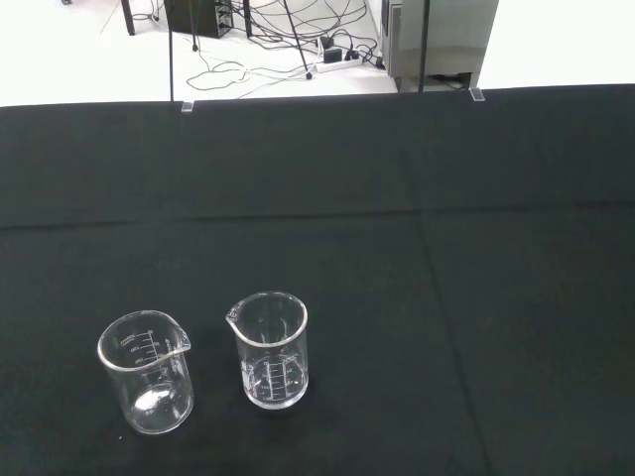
> Please report the distance between the lens and pixel [531, 208]. Measure in cm. Answer in JSON.
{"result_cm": 81.0}
> Give a pixel on a black cloth, and its distance along the optical axis in cm. Answer in JSON.
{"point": [516, 297], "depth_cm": 68.5}
> Give me the range from the camera to pixel [440, 100]. Measure in cm. Answer in JSON.
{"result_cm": 104.3}
